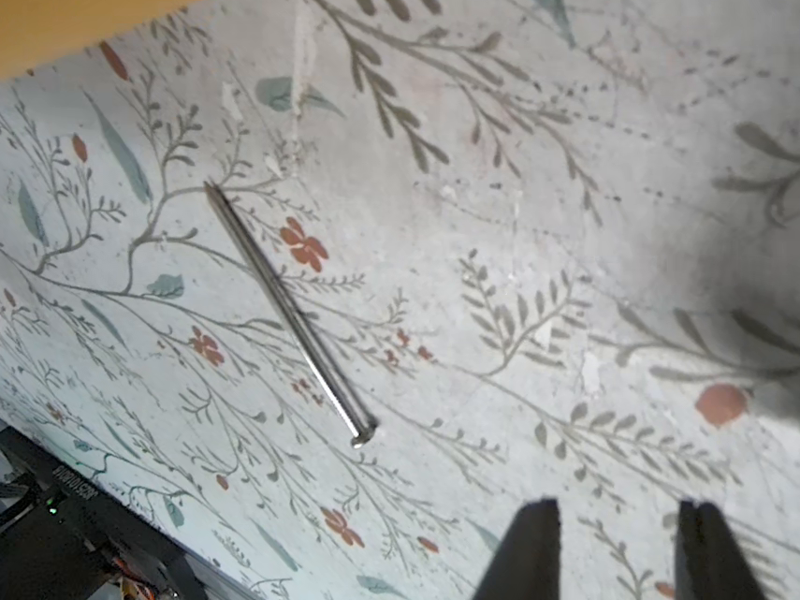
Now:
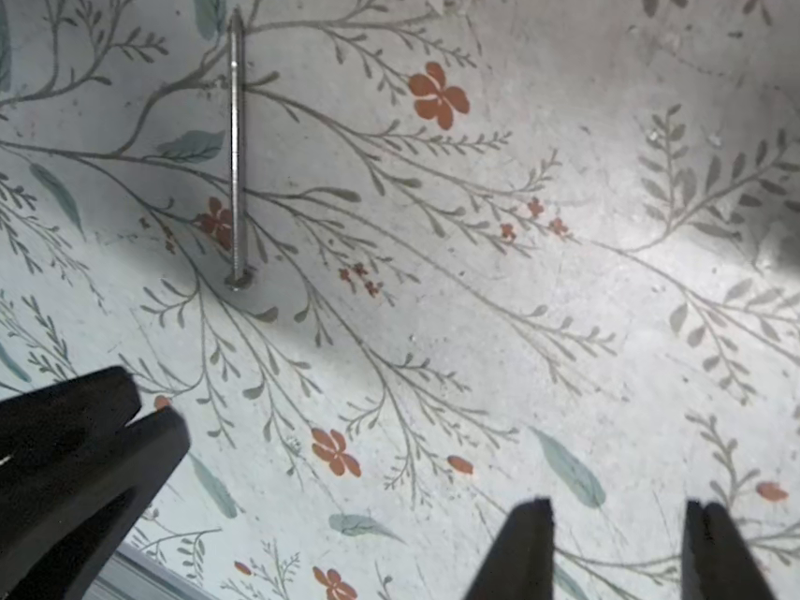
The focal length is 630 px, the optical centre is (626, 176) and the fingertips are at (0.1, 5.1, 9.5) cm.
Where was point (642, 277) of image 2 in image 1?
[501, 397]
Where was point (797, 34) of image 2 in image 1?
[544, 183]
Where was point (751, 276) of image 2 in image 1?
[585, 400]
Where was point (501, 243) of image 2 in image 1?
[390, 366]
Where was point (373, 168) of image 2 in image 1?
[283, 304]
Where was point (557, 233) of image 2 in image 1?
[426, 359]
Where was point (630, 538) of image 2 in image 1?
out of view
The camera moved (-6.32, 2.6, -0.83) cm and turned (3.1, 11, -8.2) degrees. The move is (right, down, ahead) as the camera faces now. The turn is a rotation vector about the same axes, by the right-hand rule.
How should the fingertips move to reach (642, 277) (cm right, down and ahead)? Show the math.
In image 1: (501, 397)
Lens distortion: small
With the camera's turn undone = (501, 397) rotated by (-3.1, -11, 8.2) degrees = (328, 421)
Disparity in x = 328 − 642 = -314 px
Pixels from centre = 328 − 626 = -298 px
Depth = (focal length × move right − pixels from centre × move ahead) ÷ disparity = (630 × (-6.32) − (-298) × (-0.83)) ÷ (-314) = (-3981.6 − 247.34) ÷ (-314) = -4228.94 ÷ (-314) = 13.5 cm
Right of the camera ≈ 0.3 cm
Down from the camera ≈ 2.0 cm
From the fingertips = (right, down, depth) − fingertips = (0.3, 2.0, 13.5) − (0.1, 5.1, 9.5) = (0.2, -3.1, 4.0) cm
If I closed now, would that point be between the fingertips? no
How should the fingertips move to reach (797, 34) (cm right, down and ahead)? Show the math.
In image 1: (544, 183)
Lens distortion: small
With the camera's turn undone = (544, 183) rotated by (-3.1, -11, 8.2) degrees = (414, 197)
Disparity in x = 414 − 797 = -383 px
Pixels from centre = 414 − 626 = -212 px
Depth = (focal length × move right − pixels from centre × move ahead) ÷ disparity = (630 × (-6.32) − (-212) × (-0.83)) ÷ (-383) = (-3981.6 − 175.96) ÷ (-383) = -4157.56 ÷ (-383) = 10.9 cm
Right of the camera ≈ 3.0 cm
Down from the camera ≈ -2.3 cm
From the fingertips = (right, down, depth) − fingertips = (3.0, -2.3, 10.9) − (0.1, 5.1, 9.5) = (2.9, -7.4, 1.4) cm
If I closed now, would that point be between the fingertips? no
